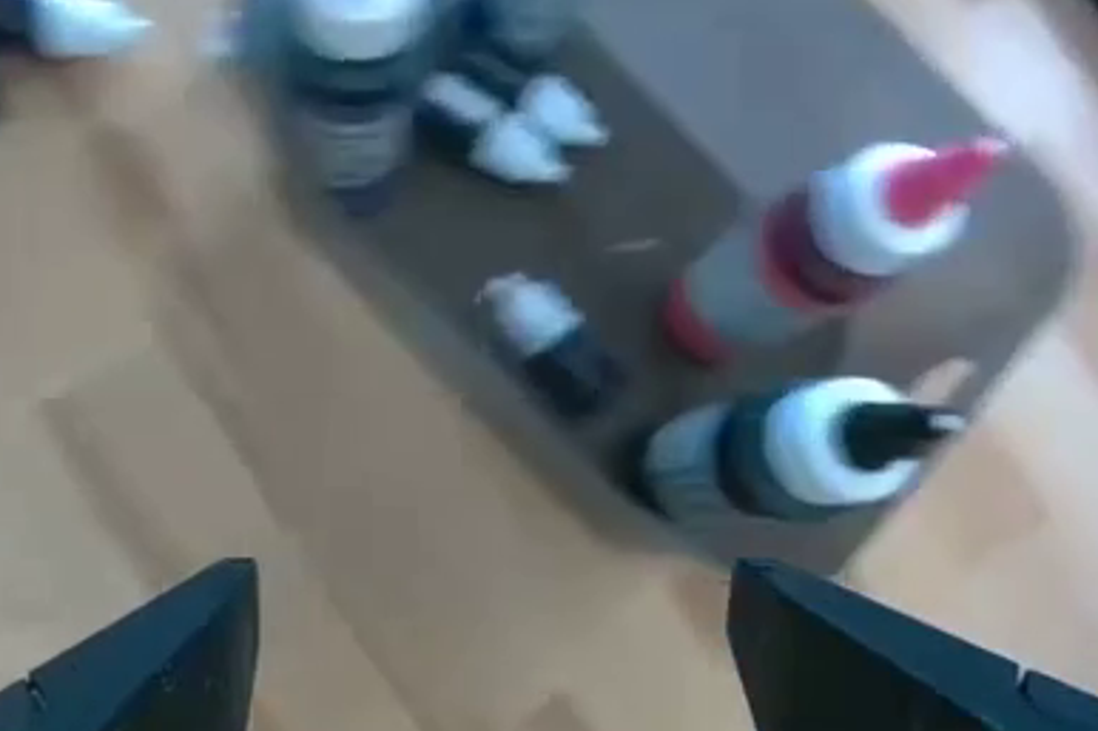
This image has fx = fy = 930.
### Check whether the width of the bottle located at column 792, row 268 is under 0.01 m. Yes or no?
No.

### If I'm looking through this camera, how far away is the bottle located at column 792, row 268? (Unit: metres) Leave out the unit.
0.230

